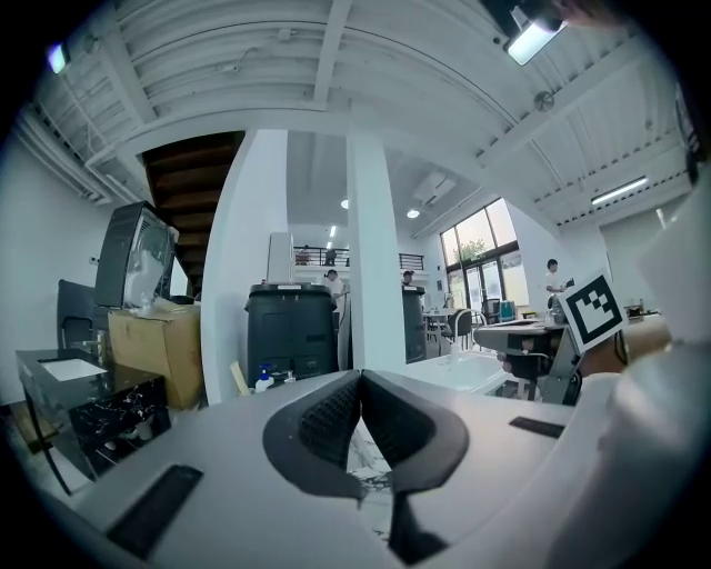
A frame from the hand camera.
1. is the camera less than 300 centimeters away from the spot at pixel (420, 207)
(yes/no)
no
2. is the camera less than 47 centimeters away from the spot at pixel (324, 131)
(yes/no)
no
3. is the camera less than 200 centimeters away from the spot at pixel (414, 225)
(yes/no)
no
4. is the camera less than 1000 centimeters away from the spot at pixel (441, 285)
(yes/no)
yes
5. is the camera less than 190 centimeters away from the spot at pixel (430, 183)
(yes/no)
no
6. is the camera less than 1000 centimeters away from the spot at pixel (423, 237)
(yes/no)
yes
